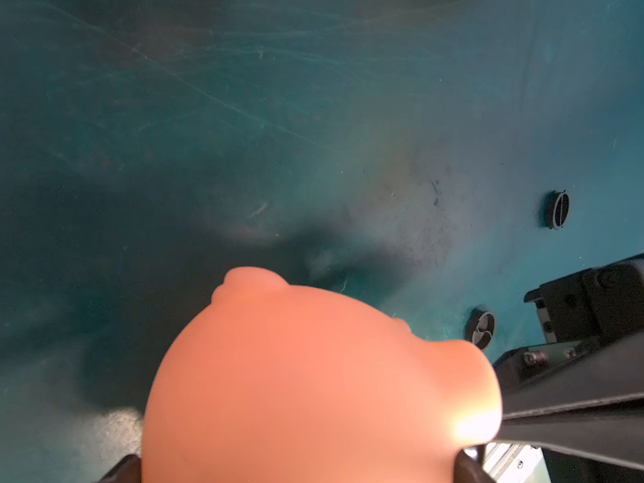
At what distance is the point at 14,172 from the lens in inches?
3.68

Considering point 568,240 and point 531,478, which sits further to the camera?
point 531,478

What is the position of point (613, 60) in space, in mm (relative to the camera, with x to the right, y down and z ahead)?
(277, -161, 348)

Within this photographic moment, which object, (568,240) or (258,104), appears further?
(568,240)

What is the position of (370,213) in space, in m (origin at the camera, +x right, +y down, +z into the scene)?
(0.027, -0.014, 0.189)

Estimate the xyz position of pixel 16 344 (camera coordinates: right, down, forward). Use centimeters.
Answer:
(-10.9, 3.4, 9.7)

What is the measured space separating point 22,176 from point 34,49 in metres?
0.037

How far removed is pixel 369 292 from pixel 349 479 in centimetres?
12.9

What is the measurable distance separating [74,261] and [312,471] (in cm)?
10.5

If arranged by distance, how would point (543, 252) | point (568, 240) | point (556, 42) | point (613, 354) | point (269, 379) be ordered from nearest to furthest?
point (269, 379)
point (613, 354)
point (556, 42)
point (543, 252)
point (568, 240)

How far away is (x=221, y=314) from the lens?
92 millimetres

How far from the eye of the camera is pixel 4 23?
0.294 feet

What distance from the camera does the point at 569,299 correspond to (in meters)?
0.171

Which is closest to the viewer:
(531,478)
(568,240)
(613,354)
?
(613,354)

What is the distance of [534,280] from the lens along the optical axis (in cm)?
33.6

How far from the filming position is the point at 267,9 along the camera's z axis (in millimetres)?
137

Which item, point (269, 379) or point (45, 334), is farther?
point (45, 334)

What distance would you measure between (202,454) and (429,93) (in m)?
0.209

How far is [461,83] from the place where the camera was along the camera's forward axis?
219mm

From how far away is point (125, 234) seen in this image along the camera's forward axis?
11.4 centimetres

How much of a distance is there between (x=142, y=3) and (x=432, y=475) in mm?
167

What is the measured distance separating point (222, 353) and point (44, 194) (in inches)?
3.22

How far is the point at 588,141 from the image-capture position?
350 millimetres
